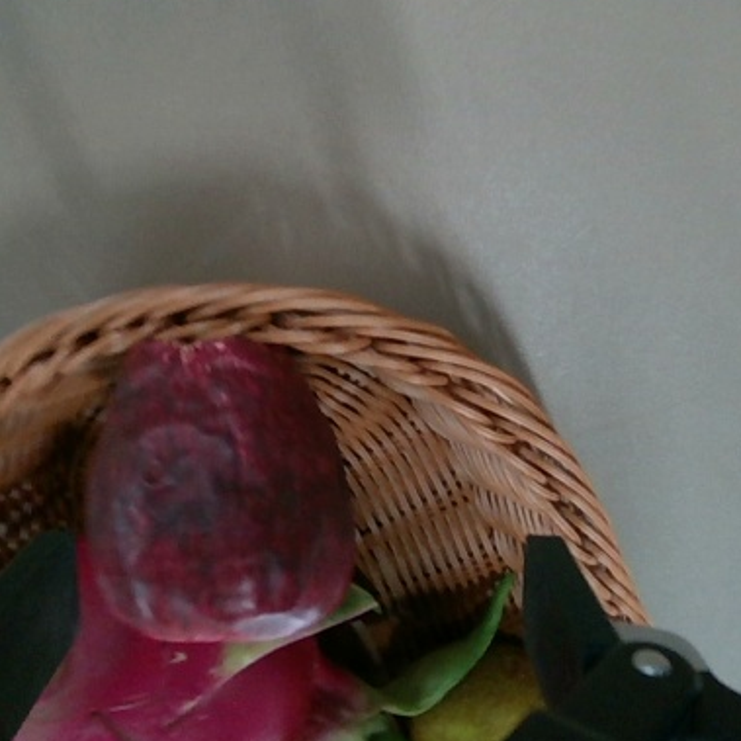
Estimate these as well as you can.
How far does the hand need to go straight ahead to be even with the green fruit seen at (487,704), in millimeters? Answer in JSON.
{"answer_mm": 101}
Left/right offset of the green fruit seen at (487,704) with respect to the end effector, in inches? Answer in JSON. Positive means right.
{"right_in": 2.4}
